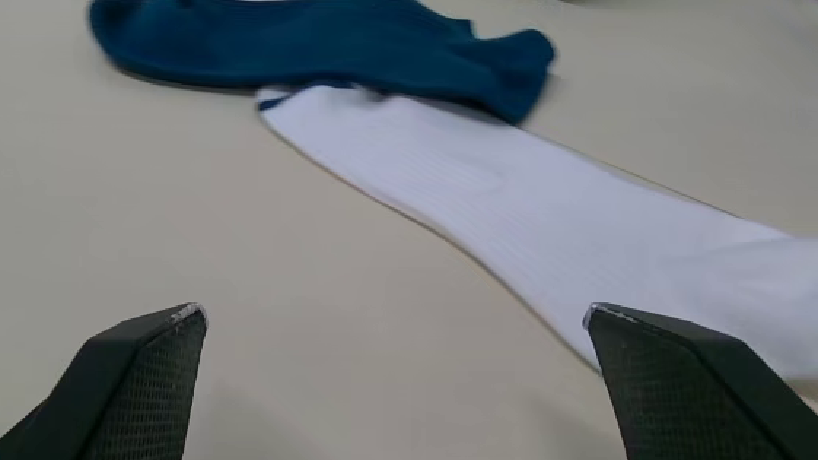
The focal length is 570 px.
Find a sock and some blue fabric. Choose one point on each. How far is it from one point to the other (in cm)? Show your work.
Sock: pixel (573, 235), depth ≈ 17.8 cm
Blue fabric: pixel (372, 38), depth ≈ 25.3 cm
Gap across the image ≈ 11.0 cm
Depth gap = 25.3 - 17.8 = 7.5 cm
Distance = √(gap across the image² + depth gap²) = √(11.0² + 7.5²) = 13.3 cm
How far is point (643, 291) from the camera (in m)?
0.16
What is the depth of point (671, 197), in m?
0.20
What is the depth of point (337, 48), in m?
0.25
